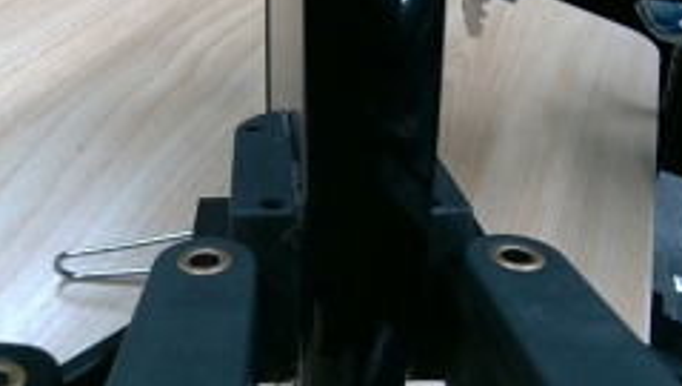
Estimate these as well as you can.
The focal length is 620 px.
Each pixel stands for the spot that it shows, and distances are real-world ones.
Between the spot at column 141, row 275 and the spot at column 18, row 78, the distance is 5 inches.
In camera coordinates, the spot at column 141, row 275 has a depth of 8 inches.
Measured point to point, the spot at column 306, row 115 and the spot at column 184, row 367 are 1 inch apart.
Looking through the camera, the spot at column 184, row 367 is about 2 inches away.
Between the spot at column 184, row 310 and the spot at column 84, row 270, the lens is nearest to the spot at column 184, row 310.
The range from the camera to the spot at column 18, row 78 is 10 inches.
Seen from the camera, the spot at column 597, row 190 lies at a depth of 12 inches.
